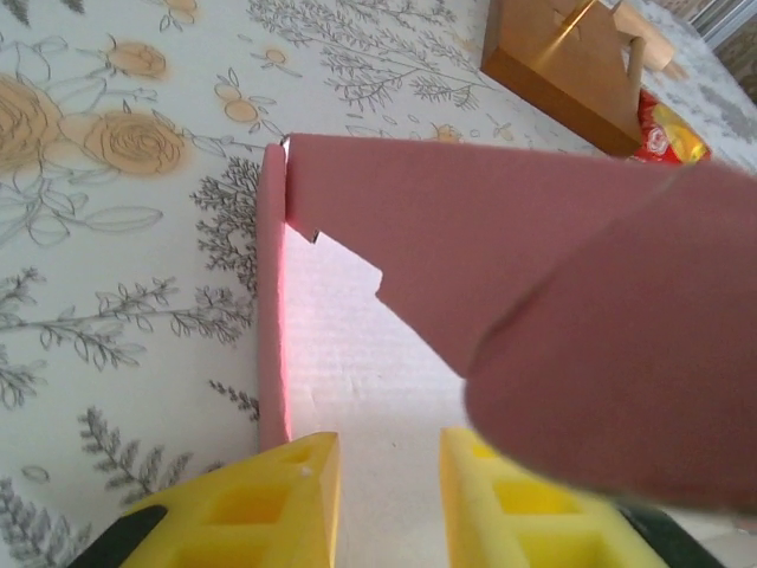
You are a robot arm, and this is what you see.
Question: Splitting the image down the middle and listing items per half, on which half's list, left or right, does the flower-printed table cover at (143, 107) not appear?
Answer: Right

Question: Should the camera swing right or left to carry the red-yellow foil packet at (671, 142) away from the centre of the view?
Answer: Left

